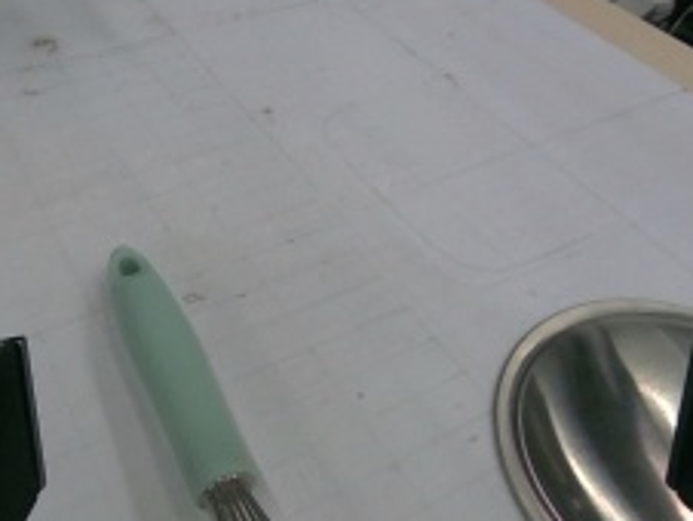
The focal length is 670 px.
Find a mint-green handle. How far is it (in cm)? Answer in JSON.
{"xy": [167, 353], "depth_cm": 23.8}
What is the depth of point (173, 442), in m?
0.222
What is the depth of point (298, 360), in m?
0.266
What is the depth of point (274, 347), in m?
0.269
